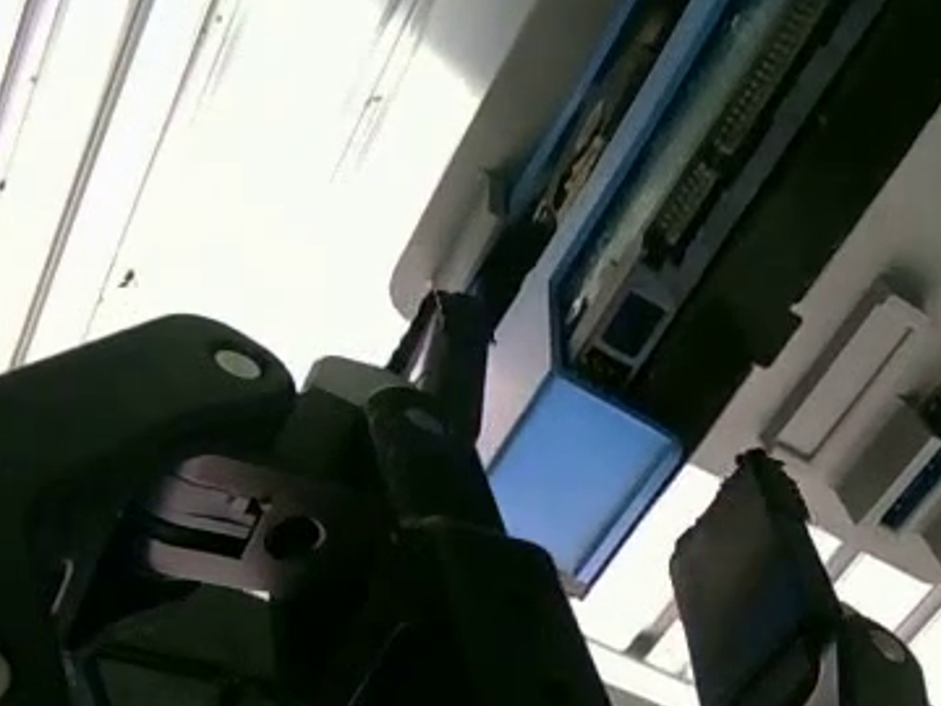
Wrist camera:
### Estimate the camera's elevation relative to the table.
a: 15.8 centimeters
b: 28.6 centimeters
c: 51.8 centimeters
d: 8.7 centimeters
b

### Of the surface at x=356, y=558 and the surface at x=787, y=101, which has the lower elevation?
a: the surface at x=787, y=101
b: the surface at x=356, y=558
a

